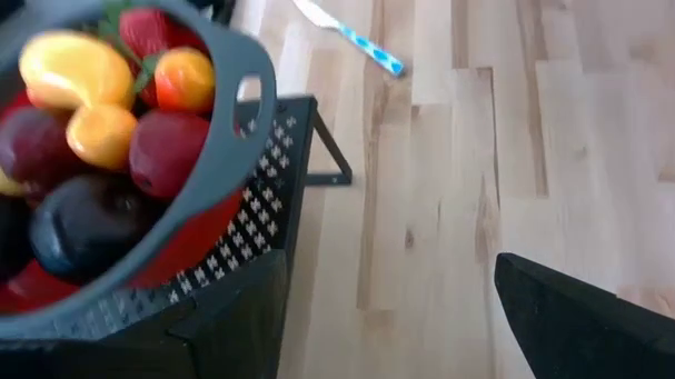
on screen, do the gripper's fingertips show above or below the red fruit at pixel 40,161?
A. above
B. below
B

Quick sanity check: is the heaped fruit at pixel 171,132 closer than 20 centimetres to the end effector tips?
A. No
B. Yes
B

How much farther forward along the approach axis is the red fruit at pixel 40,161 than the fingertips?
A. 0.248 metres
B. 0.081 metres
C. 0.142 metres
B

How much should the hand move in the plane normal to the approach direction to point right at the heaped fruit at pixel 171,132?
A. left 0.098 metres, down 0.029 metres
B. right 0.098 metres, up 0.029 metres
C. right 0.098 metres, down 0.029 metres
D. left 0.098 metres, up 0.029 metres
D

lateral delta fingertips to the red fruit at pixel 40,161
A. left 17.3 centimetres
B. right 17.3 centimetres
A

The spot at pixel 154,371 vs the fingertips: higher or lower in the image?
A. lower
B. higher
A

